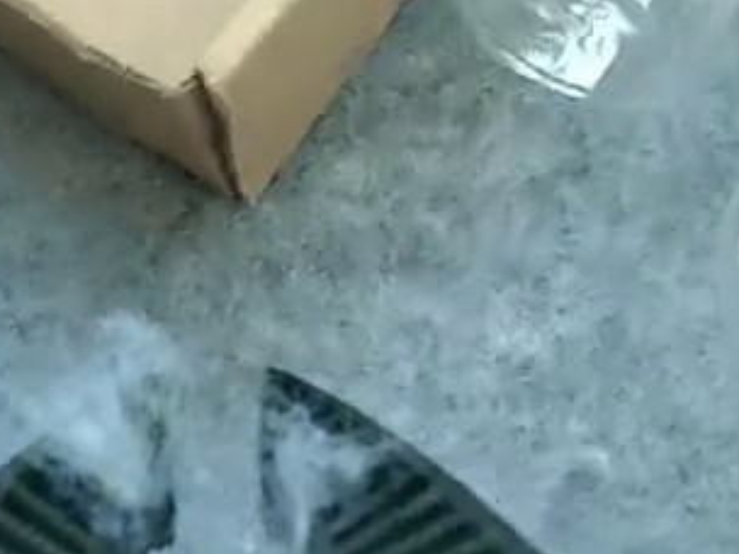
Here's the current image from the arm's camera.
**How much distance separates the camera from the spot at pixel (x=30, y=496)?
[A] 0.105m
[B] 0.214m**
[A] 0.105m

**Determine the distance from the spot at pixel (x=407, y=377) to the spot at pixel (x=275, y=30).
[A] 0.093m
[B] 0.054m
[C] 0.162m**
[B] 0.054m

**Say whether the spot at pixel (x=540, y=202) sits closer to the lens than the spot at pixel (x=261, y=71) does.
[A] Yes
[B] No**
[B] No

